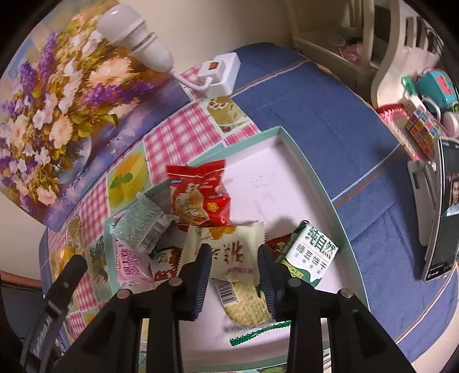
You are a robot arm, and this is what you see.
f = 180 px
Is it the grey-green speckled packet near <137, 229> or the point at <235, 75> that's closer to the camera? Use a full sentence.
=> For the grey-green speckled packet near <137, 229> versus the point at <235, 75>, closer to the camera is the grey-green speckled packet near <137, 229>.
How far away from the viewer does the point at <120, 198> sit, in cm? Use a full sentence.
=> The distance between the lens and the point at <120, 198> is 26.6 cm.
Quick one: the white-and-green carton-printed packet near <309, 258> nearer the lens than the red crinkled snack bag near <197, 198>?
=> Yes.
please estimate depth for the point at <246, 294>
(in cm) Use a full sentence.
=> From where the picture was taken, the point at <246, 294> is about 14.5 cm away.
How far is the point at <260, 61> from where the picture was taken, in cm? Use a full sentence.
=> Relative to the camera, the point at <260, 61> sits at a depth of 26.5 cm.
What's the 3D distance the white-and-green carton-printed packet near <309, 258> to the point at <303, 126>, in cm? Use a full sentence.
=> The white-and-green carton-printed packet near <309, 258> and the point at <303, 126> sit about 16.2 cm from each other.
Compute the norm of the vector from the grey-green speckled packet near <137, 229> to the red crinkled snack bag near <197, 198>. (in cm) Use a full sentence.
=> The distance of the grey-green speckled packet near <137, 229> from the red crinkled snack bag near <197, 198> is about 7.9 cm.
